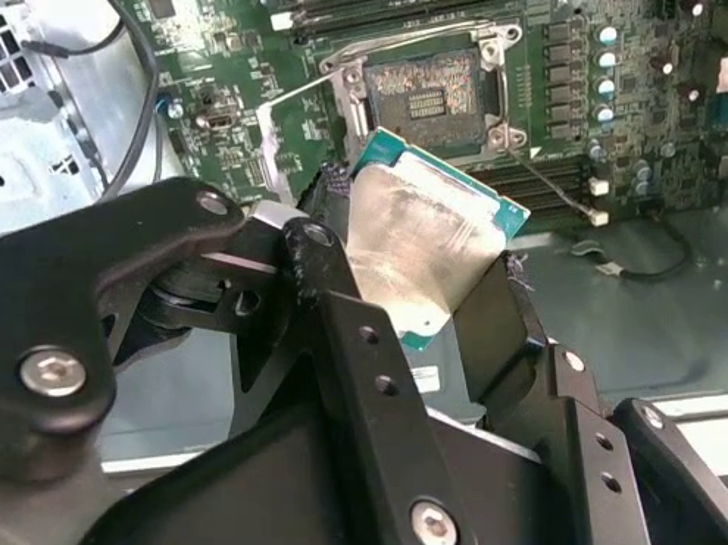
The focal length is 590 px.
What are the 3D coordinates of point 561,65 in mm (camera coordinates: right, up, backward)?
(100, 105, -293)

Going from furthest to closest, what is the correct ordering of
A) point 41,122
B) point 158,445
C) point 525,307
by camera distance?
point 158,445
point 41,122
point 525,307

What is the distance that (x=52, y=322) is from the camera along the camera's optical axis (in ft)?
0.218

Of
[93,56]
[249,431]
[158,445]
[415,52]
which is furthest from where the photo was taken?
[93,56]

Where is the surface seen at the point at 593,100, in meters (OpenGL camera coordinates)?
(0.121, 0.091, -0.304)

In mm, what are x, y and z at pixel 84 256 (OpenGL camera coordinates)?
(-37, 2, -78)

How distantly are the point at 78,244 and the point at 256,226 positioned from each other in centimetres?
4.0

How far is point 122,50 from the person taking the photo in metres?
0.313

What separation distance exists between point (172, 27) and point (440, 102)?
0.141 m

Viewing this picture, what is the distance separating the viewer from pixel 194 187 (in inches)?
4.15

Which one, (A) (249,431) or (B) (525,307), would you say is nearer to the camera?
(A) (249,431)

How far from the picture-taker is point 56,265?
2.92 inches

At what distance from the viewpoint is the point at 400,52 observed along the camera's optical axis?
11.54 inches

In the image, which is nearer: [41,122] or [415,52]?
[41,122]

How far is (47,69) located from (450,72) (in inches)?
8.56

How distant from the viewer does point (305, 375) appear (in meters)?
0.090

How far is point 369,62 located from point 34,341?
26.2 cm

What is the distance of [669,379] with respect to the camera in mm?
246

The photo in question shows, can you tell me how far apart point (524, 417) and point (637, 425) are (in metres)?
0.021

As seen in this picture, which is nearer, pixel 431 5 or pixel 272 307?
pixel 272 307

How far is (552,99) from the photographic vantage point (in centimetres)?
30.0

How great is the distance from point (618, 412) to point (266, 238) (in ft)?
0.250

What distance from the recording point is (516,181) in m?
0.332
